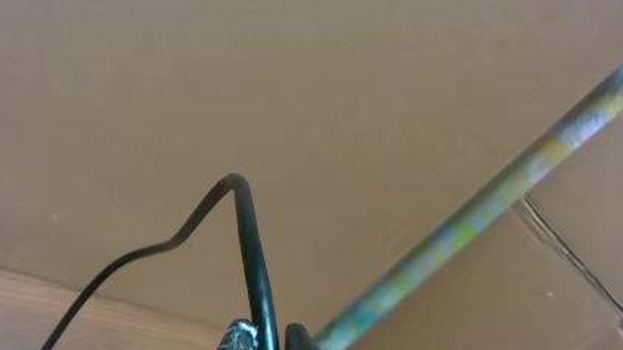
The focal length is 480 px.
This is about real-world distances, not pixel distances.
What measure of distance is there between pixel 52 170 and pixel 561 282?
645 millimetres

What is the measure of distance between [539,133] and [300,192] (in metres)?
0.332

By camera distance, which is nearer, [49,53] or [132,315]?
[49,53]

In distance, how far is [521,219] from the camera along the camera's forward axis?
71.7 cm

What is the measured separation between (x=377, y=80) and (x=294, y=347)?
19.62 inches

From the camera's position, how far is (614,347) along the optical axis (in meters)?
0.569

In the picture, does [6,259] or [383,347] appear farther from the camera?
[383,347]

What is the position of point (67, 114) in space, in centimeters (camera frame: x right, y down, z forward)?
(-26.1, -6.5, 49.3)

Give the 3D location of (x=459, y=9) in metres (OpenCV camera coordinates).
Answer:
(0.159, -0.178, 0.524)

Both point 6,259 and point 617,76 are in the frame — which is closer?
point 6,259

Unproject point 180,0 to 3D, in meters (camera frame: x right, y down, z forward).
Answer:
(-0.126, -0.168, 0.452)

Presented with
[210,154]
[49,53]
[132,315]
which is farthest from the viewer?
[132,315]

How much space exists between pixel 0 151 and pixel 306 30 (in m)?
0.356

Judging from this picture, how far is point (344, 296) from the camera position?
2.534 feet

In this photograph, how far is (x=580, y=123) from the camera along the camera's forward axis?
0.669 meters

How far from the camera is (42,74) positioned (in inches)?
18.23

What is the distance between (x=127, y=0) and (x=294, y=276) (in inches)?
17.65

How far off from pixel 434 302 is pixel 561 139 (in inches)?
12.02

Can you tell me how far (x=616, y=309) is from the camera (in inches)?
22.94

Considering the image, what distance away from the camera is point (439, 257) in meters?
0.771

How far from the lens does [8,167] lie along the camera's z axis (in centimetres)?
51.2

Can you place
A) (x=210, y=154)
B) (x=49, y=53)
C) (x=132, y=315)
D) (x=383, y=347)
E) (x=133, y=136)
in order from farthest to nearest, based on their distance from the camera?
(x=383, y=347) → (x=132, y=315) → (x=210, y=154) → (x=133, y=136) → (x=49, y=53)

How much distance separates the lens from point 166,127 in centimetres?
52.9
